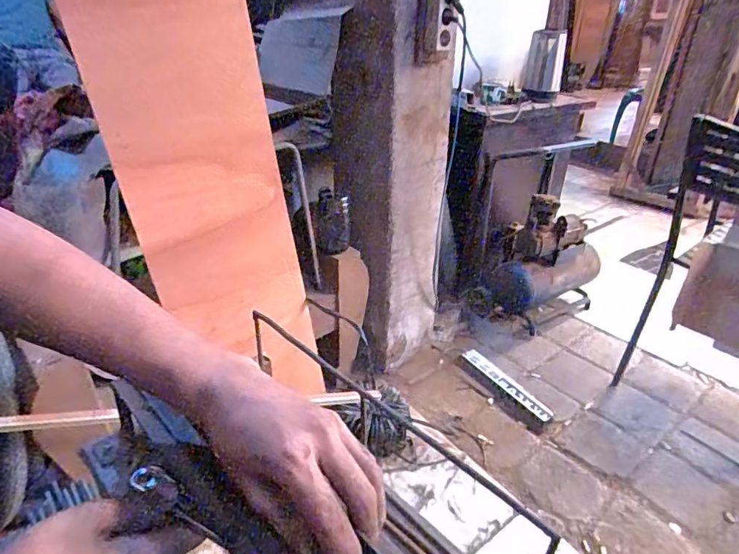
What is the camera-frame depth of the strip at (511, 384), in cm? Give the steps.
Edges: (465, 352), (551, 421)
Physical size across the line of sight ≈ 34.5 cm
Size in the image = sqrt((551 - 465)^2 + (421 - 352)^2) = 110 px
Focal length ≈ 480 px
Depth = focal length * physical size / size in the image = 480 * 34.5 / 110 = 150.5 cm
